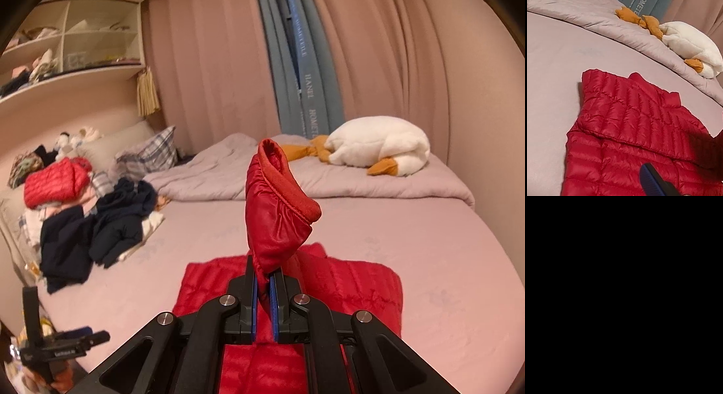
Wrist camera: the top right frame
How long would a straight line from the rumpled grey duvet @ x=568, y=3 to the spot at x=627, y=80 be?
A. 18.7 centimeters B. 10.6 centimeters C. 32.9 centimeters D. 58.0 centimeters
D
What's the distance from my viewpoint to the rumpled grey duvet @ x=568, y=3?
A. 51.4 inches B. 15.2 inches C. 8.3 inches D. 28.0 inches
D
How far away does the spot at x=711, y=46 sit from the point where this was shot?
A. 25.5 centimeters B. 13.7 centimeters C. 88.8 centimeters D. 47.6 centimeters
C
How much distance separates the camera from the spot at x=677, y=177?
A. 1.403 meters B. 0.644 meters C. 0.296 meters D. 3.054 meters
C
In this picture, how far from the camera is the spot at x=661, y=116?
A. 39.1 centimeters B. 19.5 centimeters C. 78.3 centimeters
A
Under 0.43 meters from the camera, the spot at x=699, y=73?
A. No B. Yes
A
